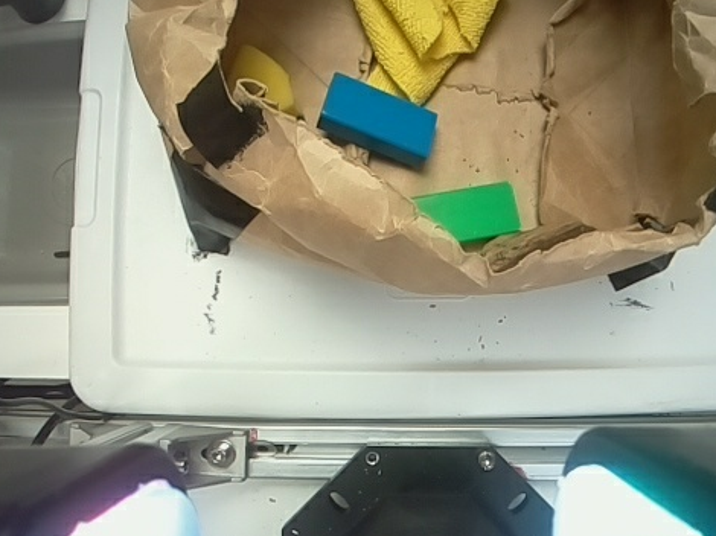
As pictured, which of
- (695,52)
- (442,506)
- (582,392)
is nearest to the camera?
(695,52)

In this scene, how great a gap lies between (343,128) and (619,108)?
160 mm

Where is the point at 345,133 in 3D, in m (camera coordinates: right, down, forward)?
(-0.007, -0.071, 0.269)

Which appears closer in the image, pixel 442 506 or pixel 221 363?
pixel 442 506

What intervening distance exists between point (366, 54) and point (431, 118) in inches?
2.19

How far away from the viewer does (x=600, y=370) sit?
0.881 ft

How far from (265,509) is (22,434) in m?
0.148

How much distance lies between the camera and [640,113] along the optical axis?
0.925 feet

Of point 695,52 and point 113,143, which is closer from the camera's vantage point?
point 695,52

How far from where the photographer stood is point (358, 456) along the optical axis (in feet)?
0.836

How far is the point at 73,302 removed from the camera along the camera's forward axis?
279mm

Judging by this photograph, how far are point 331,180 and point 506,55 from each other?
0.614 ft

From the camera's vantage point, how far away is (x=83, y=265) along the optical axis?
0.281 metres

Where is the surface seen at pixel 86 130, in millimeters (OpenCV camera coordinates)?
(-160, -82, 293)

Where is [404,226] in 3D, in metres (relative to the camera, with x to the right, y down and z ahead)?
(0.014, -0.013, 0.156)

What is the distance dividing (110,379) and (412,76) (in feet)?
0.775

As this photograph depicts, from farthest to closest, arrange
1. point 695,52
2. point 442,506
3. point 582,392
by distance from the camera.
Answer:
point 582,392
point 442,506
point 695,52

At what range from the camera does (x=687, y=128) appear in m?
0.216

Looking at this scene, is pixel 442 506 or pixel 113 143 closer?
pixel 442 506

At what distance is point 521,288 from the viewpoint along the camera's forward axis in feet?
0.527

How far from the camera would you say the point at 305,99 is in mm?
291

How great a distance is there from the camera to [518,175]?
0.947 ft

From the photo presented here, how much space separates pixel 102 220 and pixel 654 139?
12.28 inches
